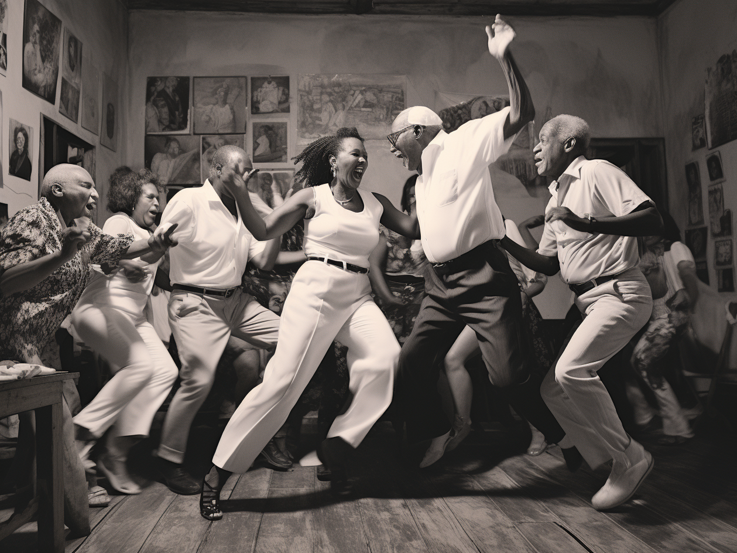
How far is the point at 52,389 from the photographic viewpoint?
2001mm

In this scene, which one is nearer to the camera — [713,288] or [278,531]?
[278,531]

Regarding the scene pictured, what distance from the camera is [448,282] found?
2.79 metres

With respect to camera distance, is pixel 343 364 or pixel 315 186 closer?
pixel 315 186

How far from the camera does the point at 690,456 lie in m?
3.41

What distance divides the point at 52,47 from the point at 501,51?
3141 millimetres

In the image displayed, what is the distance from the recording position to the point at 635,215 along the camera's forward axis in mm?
2470

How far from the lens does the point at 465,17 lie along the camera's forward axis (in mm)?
5546

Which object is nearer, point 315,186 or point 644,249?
point 315,186

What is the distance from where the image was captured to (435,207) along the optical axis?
2.84 m

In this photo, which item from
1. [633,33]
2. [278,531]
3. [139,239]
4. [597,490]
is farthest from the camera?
[633,33]

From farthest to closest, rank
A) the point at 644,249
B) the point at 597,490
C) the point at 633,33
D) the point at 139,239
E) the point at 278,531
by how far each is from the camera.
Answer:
1. the point at 633,33
2. the point at 644,249
3. the point at 139,239
4. the point at 597,490
5. the point at 278,531

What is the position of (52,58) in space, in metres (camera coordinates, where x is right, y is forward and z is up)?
(-2.17, 3.85, 1.50)

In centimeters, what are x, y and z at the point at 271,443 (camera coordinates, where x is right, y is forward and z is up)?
(-58, 333, -99)

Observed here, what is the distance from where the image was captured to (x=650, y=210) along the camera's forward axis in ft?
8.18

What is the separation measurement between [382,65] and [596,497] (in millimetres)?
4358

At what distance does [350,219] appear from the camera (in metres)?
2.77

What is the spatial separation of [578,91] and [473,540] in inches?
190

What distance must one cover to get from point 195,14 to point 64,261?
409cm

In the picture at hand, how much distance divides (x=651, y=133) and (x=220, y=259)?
4.61 metres

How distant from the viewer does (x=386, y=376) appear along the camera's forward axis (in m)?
2.59

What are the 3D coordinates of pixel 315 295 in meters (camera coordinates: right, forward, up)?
(-0.25, 2.64, -0.09)

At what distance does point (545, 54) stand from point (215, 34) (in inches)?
128
